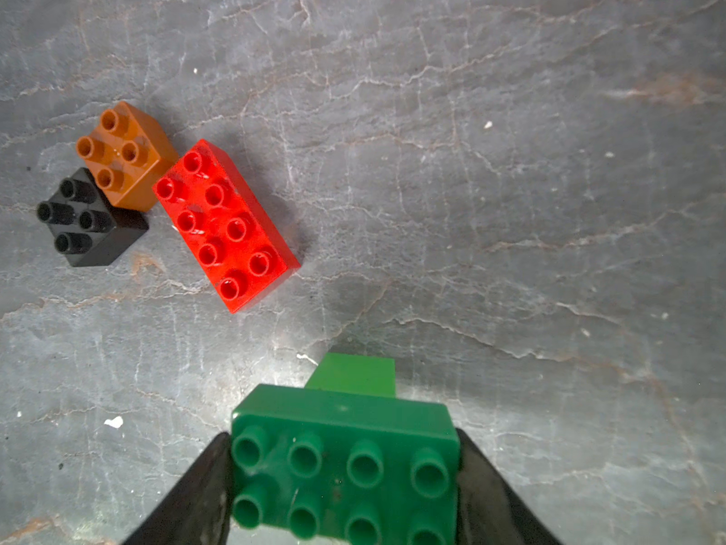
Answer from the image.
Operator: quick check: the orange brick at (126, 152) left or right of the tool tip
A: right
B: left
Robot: B
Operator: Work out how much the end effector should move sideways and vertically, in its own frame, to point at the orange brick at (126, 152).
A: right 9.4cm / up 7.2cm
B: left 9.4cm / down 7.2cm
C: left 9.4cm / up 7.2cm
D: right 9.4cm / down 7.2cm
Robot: C
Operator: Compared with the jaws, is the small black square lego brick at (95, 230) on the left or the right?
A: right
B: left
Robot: B
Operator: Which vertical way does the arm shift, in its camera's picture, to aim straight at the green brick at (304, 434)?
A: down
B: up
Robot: B
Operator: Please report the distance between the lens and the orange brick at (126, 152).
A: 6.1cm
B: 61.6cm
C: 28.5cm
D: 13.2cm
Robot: D
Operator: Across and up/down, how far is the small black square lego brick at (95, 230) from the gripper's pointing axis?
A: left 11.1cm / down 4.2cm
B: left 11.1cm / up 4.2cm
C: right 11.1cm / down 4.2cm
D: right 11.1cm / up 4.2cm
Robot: B
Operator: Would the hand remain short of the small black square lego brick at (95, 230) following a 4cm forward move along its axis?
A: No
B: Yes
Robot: B
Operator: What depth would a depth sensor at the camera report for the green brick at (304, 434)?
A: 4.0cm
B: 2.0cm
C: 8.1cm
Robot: C
